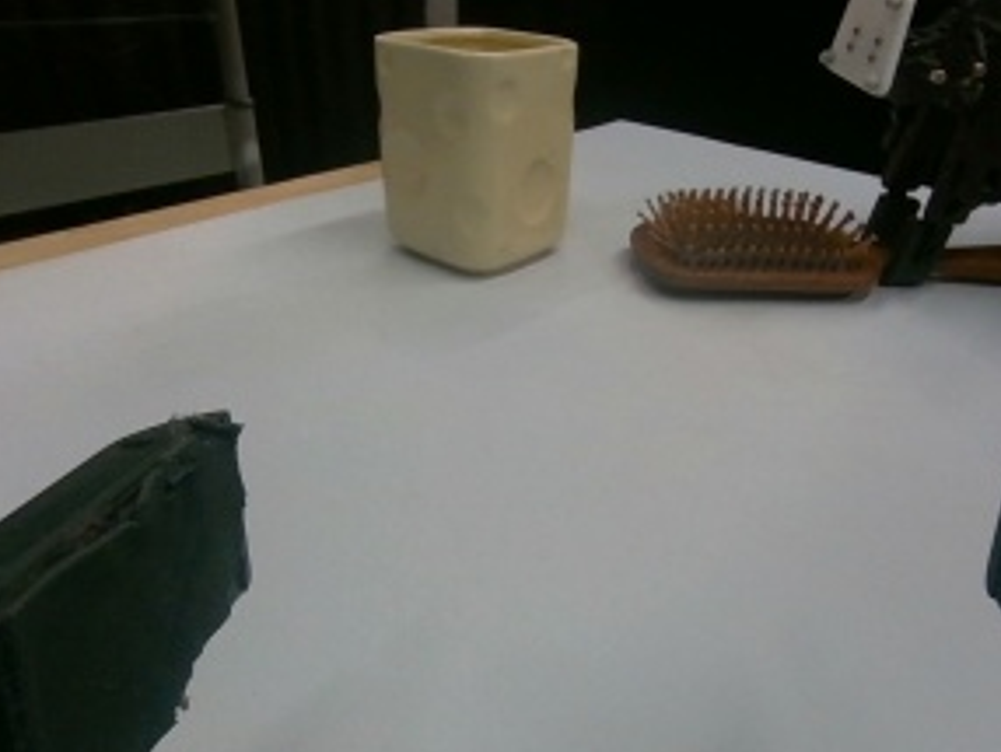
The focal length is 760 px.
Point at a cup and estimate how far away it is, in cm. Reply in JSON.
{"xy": [477, 85], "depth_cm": 34.6}
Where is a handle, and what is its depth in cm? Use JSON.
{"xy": [995, 264], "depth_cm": 42.8}
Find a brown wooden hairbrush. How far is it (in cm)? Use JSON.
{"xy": [750, 239], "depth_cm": 41.1}
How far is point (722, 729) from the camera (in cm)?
18.4
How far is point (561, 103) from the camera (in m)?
0.38
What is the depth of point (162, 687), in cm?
7.5
